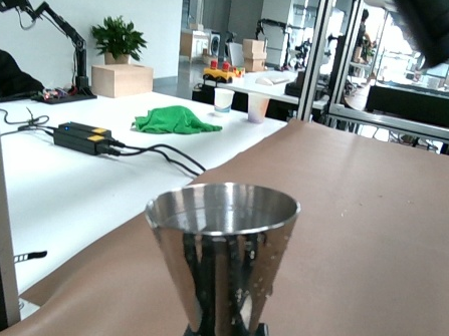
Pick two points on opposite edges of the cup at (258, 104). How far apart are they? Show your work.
Actual size ≈ 9.1 cm
Edge pixels: (258, 94), (258, 122)
Apparent size = 122 - 94 = 28 px
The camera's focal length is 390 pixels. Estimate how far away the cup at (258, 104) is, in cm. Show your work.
Distance = focal length × actual size / apparent size = 390 × 9.1 / 28 = 126.8 cm
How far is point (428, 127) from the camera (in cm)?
178.2
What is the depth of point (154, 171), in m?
0.765
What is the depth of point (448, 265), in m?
0.577
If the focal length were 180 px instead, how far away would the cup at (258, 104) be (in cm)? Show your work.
Distance = focal length × actual size / apparent size = 180 × 9.1 / 28 = 58.5 cm
